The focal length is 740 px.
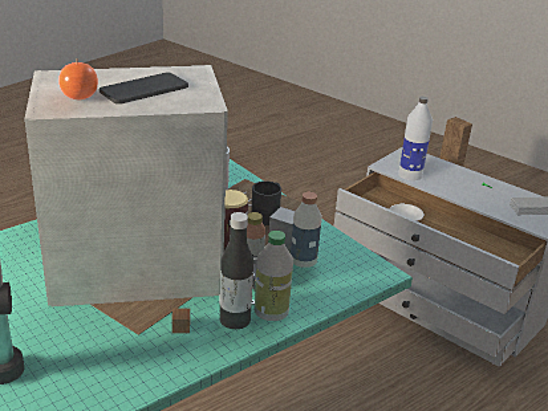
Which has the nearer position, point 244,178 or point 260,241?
point 260,241

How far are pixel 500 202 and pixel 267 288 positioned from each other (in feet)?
5.128

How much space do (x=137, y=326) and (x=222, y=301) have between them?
167mm

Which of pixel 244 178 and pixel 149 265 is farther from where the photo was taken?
pixel 244 178

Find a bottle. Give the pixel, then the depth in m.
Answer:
(305, 232), 1.532 m

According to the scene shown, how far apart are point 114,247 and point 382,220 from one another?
146.5 centimetres

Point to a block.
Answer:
(181, 321)

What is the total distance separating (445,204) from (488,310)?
42.4 centimetres

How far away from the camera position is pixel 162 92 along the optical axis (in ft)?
4.331

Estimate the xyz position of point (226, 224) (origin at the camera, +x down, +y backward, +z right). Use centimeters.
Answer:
(4.1, -158.0, -10.2)

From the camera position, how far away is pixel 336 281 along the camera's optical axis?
1541 mm

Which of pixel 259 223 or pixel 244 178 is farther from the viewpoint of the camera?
pixel 244 178

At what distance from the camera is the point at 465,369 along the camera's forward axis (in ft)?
8.844

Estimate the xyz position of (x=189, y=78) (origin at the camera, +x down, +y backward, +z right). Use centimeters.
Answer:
(-24.0, -139.3, -16.1)

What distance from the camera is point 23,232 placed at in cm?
162.1

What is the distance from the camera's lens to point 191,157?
4.265ft

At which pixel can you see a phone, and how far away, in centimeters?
(143,88), 132.2 centimeters

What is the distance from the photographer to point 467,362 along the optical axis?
272.6 centimetres

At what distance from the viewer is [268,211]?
168.6 cm

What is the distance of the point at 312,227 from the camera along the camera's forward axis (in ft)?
5.011
